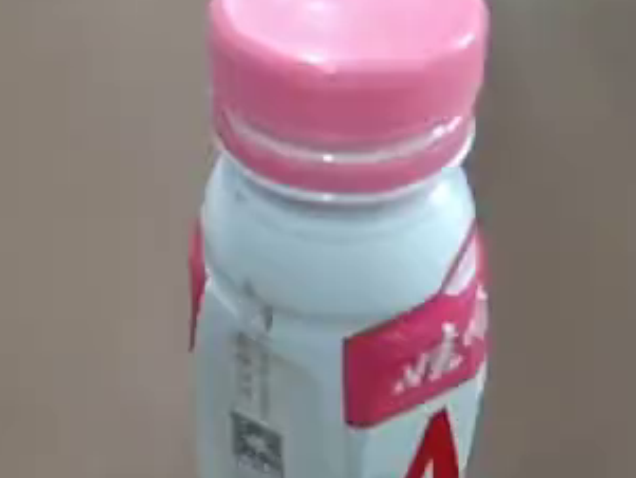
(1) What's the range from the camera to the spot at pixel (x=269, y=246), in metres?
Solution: That's 0.125 m.
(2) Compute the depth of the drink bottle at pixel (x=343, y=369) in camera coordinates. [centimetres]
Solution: It's roughly 13.2 cm from the lens.
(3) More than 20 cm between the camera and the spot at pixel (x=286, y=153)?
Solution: No.
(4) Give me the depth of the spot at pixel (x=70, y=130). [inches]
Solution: The camera is 16.5 in from the spot at pixel (x=70, y=130).
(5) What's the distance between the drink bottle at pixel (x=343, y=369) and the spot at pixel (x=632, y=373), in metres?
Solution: 0.218 m or so.
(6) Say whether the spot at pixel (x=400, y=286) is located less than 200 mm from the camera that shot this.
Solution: Yes.
